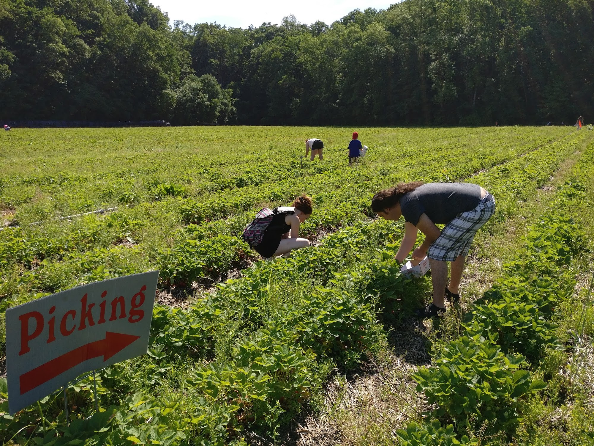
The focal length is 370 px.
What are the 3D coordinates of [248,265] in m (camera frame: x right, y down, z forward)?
(-0.80, 0.69, 6.18)

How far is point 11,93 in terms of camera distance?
47.6 metres

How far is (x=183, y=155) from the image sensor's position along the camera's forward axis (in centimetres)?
1888

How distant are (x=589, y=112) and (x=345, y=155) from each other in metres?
43.8

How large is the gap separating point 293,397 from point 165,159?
618 inches

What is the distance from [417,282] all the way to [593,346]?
176cm

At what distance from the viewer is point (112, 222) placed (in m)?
7.37

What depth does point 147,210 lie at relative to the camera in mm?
8281

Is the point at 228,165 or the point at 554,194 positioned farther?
the point at 228,165

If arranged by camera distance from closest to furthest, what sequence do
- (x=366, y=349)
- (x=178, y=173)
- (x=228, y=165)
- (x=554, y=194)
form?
(x=366, y=349) → (x=554, y=194) → (x=178, y=173) → (x=228, y=165)

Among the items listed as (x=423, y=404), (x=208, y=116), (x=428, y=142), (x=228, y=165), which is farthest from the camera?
(x=208, y=116)

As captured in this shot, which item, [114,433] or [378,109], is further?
[378,109]

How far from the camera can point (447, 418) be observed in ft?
9.52

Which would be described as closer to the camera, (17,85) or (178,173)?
(178,173)

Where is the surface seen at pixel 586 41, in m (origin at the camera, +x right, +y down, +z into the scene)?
(36.18, -22.73, 46.81)

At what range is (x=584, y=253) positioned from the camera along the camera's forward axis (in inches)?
218

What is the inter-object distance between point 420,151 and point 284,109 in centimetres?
5259

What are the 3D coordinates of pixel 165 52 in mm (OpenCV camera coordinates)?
(-21858, -28279, 62219)

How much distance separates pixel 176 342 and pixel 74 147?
2244 cm

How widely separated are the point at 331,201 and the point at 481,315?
5631 mm

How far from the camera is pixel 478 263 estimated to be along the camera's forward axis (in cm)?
572

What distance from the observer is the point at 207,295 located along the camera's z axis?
4.32 metres

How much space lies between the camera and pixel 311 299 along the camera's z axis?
3.93 m
